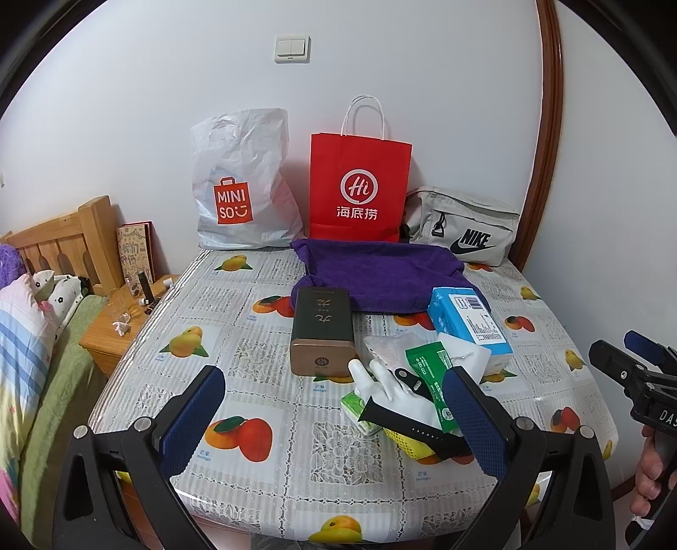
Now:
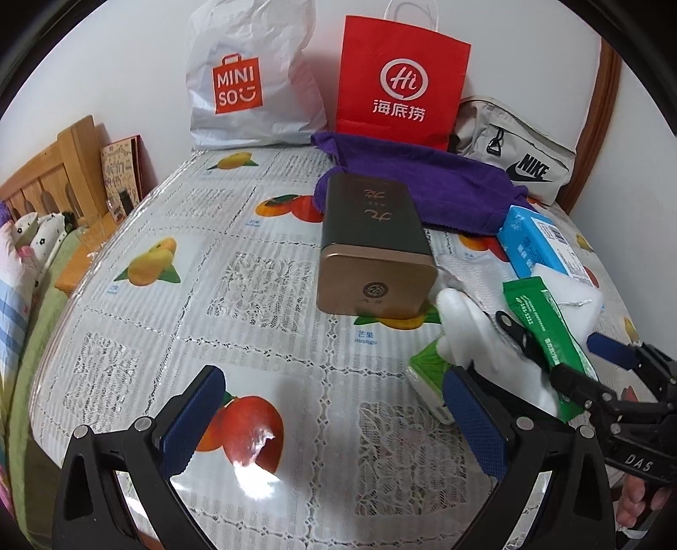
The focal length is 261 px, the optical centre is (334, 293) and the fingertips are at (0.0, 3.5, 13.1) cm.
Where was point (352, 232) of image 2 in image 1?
[307, 331]
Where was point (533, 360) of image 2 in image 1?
[423, 396]
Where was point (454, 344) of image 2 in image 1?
[361, 390]
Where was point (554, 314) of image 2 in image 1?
[443, 366]
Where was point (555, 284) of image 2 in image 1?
[451, 345]
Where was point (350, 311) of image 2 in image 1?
[311, 373]
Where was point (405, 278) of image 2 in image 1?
[338, 354]
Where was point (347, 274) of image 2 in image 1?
[305, 354]
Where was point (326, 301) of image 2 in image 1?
[295, 368]
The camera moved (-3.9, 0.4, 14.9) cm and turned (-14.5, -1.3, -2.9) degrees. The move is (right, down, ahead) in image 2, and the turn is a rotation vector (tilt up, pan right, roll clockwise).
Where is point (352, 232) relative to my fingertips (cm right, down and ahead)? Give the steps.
Match in image 1: (307, 331)
Lens distortion: small
Without the rotation = (307, 331) rotated by (14.5, 1.3, 2.9) degrees = (313, 263)
Parallax in x = 313 - 352 = -39 px
Pixels from centre = 313 - 334 = -21 px
Depth = (focal length · move right - pixels from centre · move ahead) / parallax = (261 · (-3.9) - (-21) · 14.9) / (-39) = (-1017.9 - (-312.9)) / (-39) = -705 / (-39) = 18.1 cm
Right of the camera ≈ 1.3 cm
Down from the camera ≈ -4.4 cm
From the fingertips = (right, down, depth) - fingertips = (1.3, -4.4, 18.1) - (0.0, 3.5, 13.1) = (1.3, -7.9, 5.0) cm
Between the fingers? no
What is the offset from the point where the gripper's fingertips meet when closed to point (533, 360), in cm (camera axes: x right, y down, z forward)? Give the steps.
Match in image 1: (423, 396)
Lens distortion: too large to triangulate
Depth ≈ 14.0 cm
Right of the camera ≈ 14.1 cm
Down from the camera ≈ 4.7 cm
From the fingertips = (right, down, depth) - fingertips = (14.1, 4.7, 14.0) - (0.0, 3.5, 13.1) = (14.1, 1.2, 0.9) cm
Between the fingers? no
